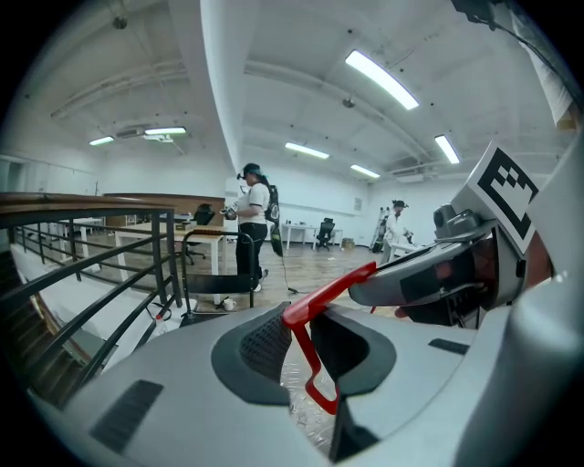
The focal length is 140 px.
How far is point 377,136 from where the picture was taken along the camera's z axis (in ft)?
9.245

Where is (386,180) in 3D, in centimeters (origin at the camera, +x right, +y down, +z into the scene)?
(360.9, -221.1, 482.2)

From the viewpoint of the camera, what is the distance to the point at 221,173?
3.835 metres

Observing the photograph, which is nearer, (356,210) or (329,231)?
(329,231)

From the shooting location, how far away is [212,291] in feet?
2.764

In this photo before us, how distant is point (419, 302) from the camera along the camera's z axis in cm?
7.8

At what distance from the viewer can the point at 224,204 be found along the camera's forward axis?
13.179 feet

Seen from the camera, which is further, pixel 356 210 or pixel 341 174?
pixel 356 210

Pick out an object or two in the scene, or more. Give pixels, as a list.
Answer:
- red handle (300, 312)

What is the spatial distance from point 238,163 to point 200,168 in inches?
52.04

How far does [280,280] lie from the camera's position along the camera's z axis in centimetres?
203.8

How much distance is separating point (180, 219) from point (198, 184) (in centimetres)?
121.3

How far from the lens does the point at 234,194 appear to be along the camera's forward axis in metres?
3.978

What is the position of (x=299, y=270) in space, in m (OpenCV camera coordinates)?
(0.053, 0.675, 2.559)

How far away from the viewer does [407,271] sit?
86mm

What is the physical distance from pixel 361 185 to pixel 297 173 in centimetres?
291.2

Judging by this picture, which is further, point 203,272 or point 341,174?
point 341,174

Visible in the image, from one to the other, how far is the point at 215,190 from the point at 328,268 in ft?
13.017
